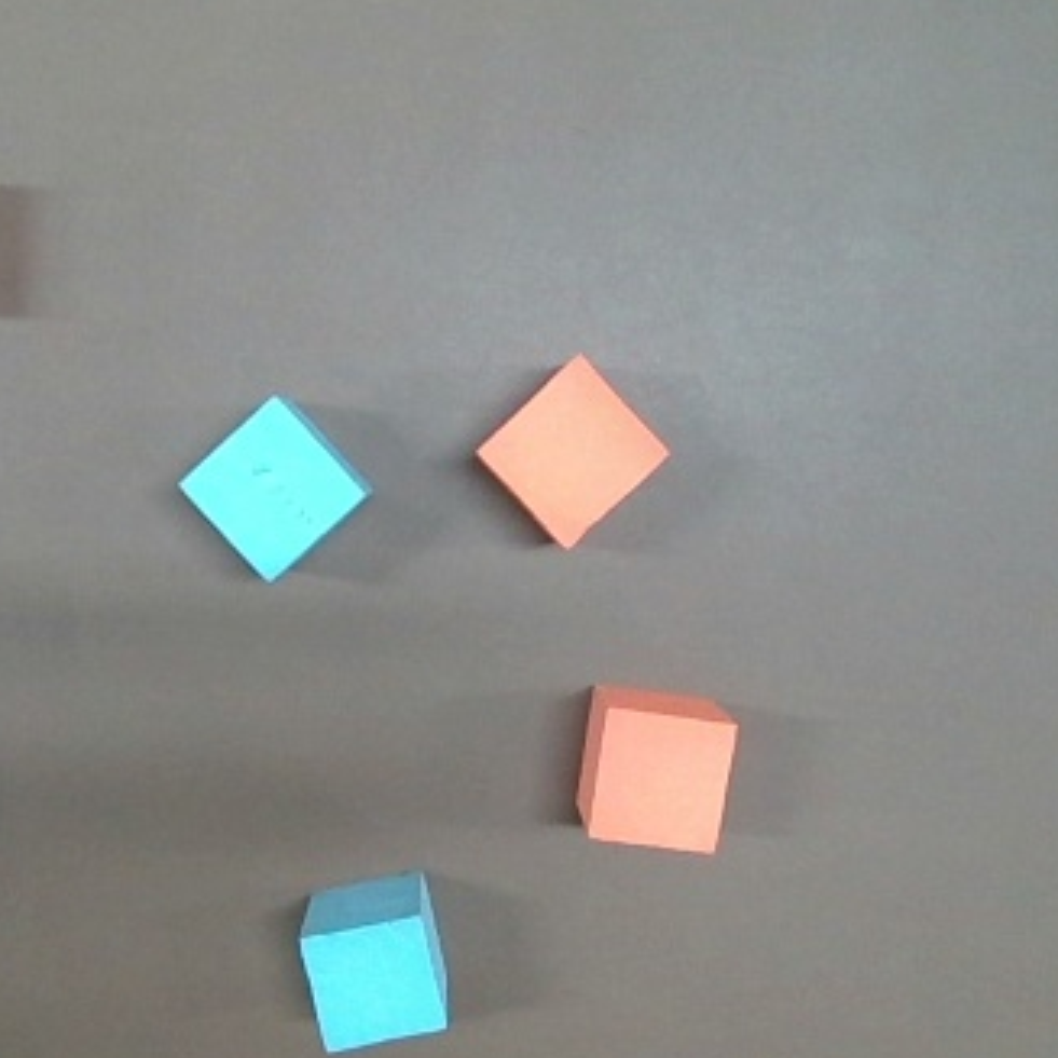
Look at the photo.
1. To centre the light blue block at column 276, row 483 in the photo, should the light blue block at column 276, row 483 be slid right or left, as seen from the camera?
Right
2. If the light blue block at column 276, row 483 and the orange cube at column 658, row 758 traded places, would the light blue block at column 276, row 483 then be on the left or right of the orange cube at column 658, row 758 in the photo?
Right
